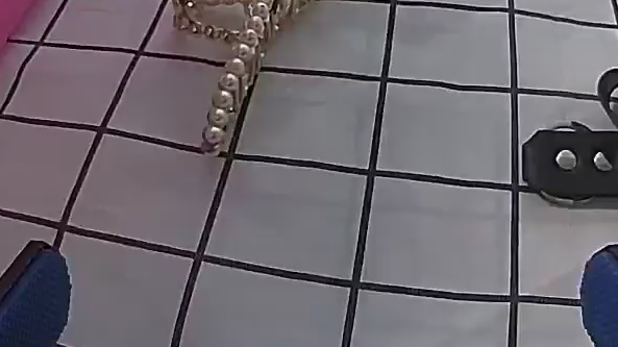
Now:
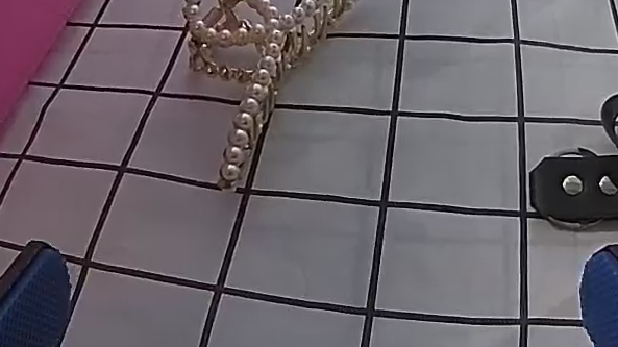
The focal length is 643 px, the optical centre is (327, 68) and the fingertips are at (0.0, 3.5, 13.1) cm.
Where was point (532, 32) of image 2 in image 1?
[526, 3]
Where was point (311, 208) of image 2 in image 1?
[296, 175]
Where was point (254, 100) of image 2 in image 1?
[240, 61]
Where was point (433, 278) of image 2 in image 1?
[421, 251]
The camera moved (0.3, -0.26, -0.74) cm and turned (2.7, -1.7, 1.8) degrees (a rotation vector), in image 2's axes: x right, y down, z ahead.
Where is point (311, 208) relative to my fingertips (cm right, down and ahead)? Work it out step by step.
Match in image 1: (296, 175)
Lens distortion: small
Corrected for the turn = (296, 175) rotated by (-2.7, 1.7, -1.8) degrees = (319, 207)
Disparity in x = 319 - 311 = 8 px, too small to triangulate
Depth by eye ≈ 21.2 cm
Right of the camera = (x - centre x) * depth / focal length = (311 - 327) * 21.2 / 643 = -0.5 cm
Down from the camera = (y - centre y) * depth / focal length = (208 - 68) * 21.2 / 643 = 4.6 cm
Offset = (right, down, depth) - fingertips = (-0.5, 4.6, 21.2) - (0.0, 3.5, 13.1) = (-0.5, 1.1, 8.1) cm
Would the fingertips close on that exact spot? no
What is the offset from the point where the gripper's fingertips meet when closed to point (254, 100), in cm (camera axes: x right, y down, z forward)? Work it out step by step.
Match in image 1: (240, 61)
Lens distortion: small
Corrected for the turn = (240, 61) rotated by (-2.7, 1.7, -1.8) degrees = (260, 94)
Disparity in x = 260 - 254 = 6 px, too small to triangulate
Depth by eye ≈ 21.5 cm
Right of the camera = (x - centre x) * depth / focal length = (254 - 327) * 21.5 / 643 = -2.4 cm
Down from the camera = (y - centre y) * depth / focal length = (100 - 68) * 21.5 / 643 = 1.1 cm
Offset = (right, down, depth) - fingertips = (-2.4, 1.1, 21.5) - (0.0, 3.5, 13.1) = (-2.4, -2.4, 8.4) cm
Would the fingertips close on that exact spot? no
